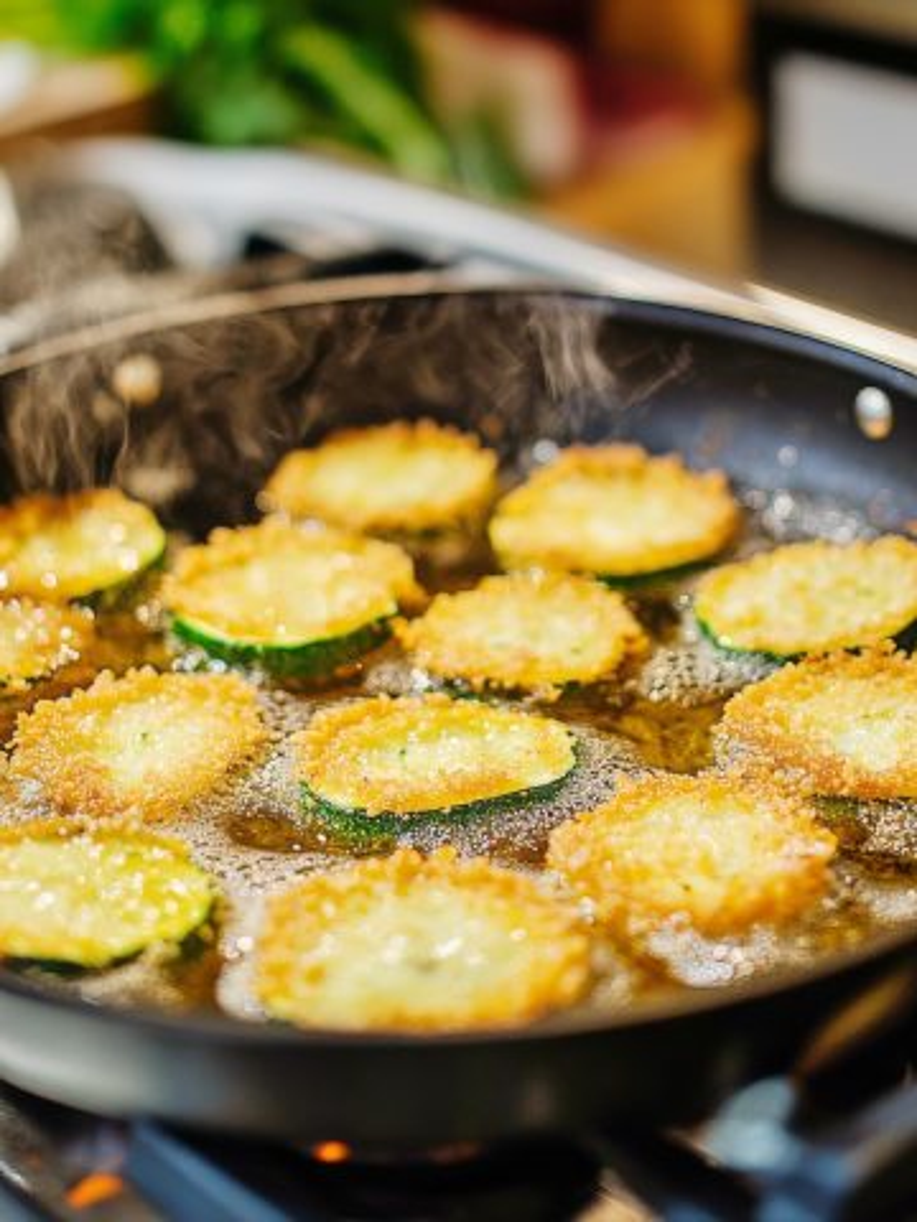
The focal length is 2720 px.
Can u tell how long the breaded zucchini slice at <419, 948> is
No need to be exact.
6 centimetres.
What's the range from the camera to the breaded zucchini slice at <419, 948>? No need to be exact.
48 centimetres.
